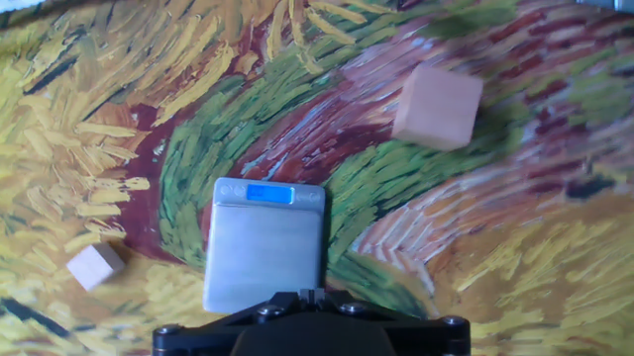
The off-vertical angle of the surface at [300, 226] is 89 degrees.
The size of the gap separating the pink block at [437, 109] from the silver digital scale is 82 millimeters.
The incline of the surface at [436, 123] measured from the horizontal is 3 degrees.
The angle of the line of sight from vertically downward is 3 degrees.
